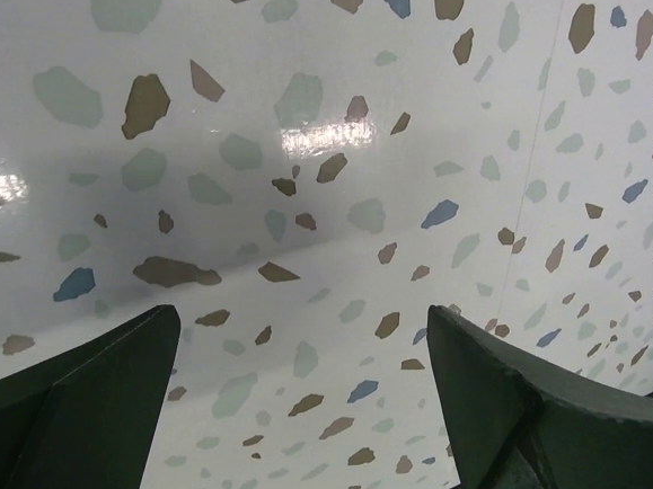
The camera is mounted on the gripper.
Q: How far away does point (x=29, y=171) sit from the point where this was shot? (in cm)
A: It's about 12.8 cm away.
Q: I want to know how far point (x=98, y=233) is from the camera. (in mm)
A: Somewhere near 144 mm.
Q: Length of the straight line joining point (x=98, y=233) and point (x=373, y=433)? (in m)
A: 0.189 m or so.
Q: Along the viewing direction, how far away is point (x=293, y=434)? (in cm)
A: Close to 22.8 cm.
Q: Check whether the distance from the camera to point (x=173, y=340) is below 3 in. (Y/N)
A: N
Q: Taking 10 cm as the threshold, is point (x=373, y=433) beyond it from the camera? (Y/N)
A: Y
